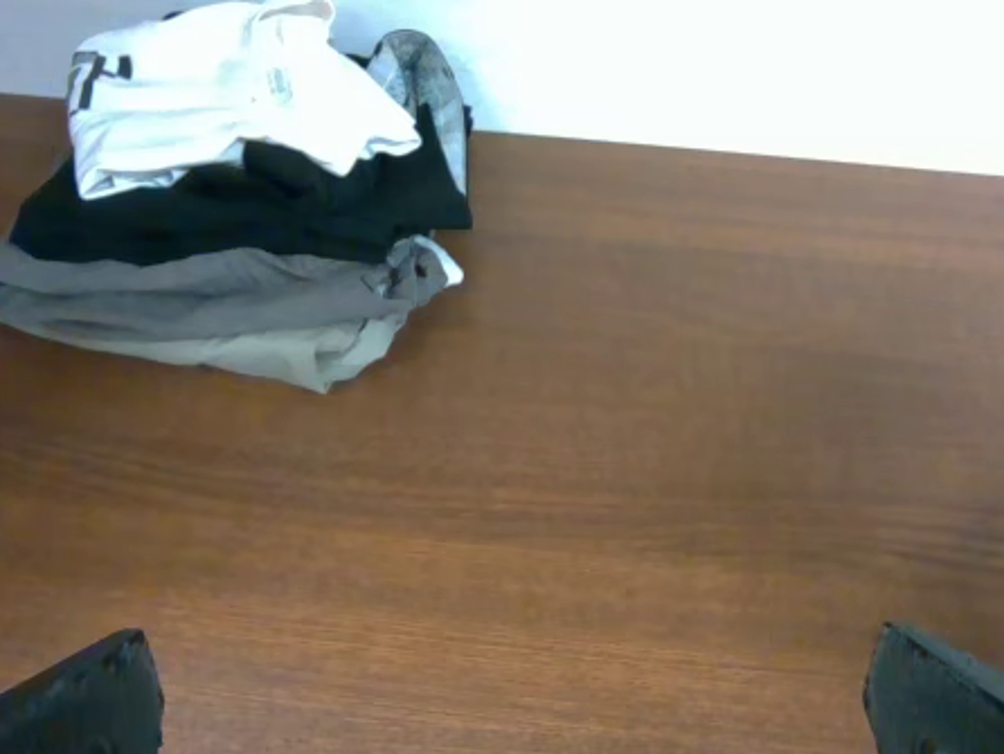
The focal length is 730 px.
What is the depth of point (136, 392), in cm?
45.6
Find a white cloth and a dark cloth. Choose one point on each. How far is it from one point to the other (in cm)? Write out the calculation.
White cloth: at (219, 77), depth: about 52.4 cm
Dark cloth: at (275, 205), depth: about 44.0 cm
Gap in the image plane: about 13.6 cm
Depth gap = 52.4 - 44.0 = 8.4 cm
Distance = sqrt(gap in the image plane^2 + depth gap^2) = sqrt(13.6^2 + 8.4^2) = 16.0 cm
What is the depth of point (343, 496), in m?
0.415
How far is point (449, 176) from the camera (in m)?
0.512
